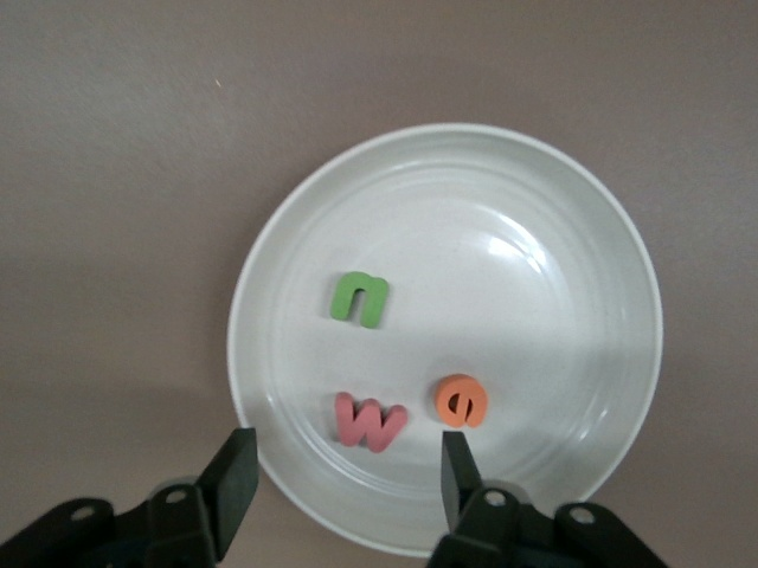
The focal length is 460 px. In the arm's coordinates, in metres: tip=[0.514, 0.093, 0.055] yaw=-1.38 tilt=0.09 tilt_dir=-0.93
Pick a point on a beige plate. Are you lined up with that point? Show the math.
Beige plate: pixel (533, 295)
Going straight down, the gripper lands at: (348, 401)
Gap right in the image ≈ 0.092 m
Gap up in the image ≈ 0.048 m
Image right, in the arm's axes = (cos(yaw), sin(yaw)) = (cos(-1.38), sin(-1.38)) = (0.190, -0.982)
Image up, in the arm's axes = (-sin(yaw), cos(yaw)) = (0.982, 0.190)
Move = gap right · image right + gap up · image up = 0.092 · (0.190, -0.982) + 0.048 · (0.982, 0.190) = (0.065, -0.081) m
Goal = tip + move = (0.514, 0.093) + (0.065, -0.081) = (0.579, 0.012) m
Distance to move = √(0.065² + (-0.081)²) = 0.104 m
Lined up (within 0.02 m)? 0.104 ≥ 0.02, so no
